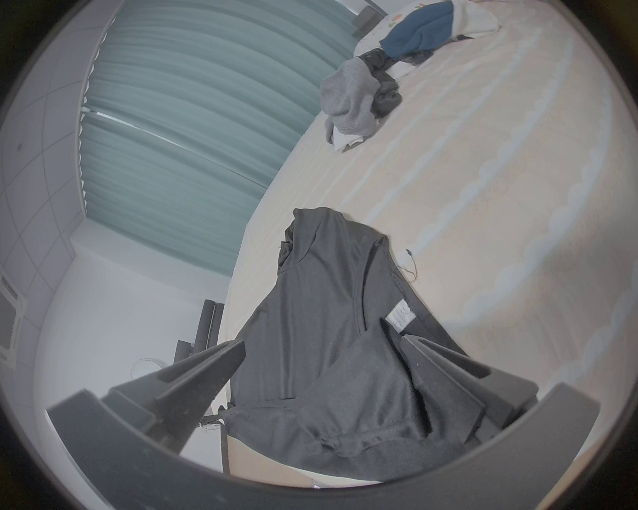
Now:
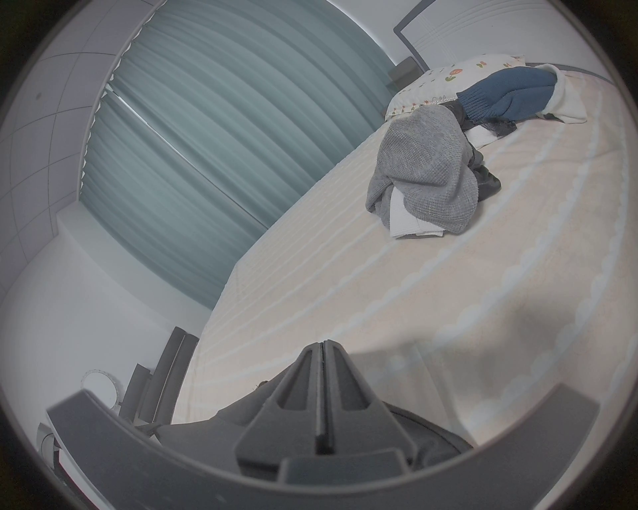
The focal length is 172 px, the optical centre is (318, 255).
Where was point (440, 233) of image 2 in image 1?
[360, 139]
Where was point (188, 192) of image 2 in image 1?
[189, 174]
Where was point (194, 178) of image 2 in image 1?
[191, 160]
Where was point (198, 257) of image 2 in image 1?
[211, 231]
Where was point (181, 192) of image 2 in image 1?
[182, 176]
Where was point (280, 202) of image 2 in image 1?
[273, 162]
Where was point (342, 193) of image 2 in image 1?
[318, 138]
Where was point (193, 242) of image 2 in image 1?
[204, 218]
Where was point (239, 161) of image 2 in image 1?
[228, 134]
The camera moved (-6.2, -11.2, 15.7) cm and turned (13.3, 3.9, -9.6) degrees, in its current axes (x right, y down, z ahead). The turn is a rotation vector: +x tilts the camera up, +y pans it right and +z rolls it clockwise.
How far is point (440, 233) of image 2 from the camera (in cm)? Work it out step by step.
Match in image 1: (360, 139)
Lens distortion: too large to triangulate
Depth ≈ 18.8 cm
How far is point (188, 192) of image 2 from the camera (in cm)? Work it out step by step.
Match in image 1: (189, 174)
Lens distortion: too large to triangulate
Depth ≈ 131.1 cm
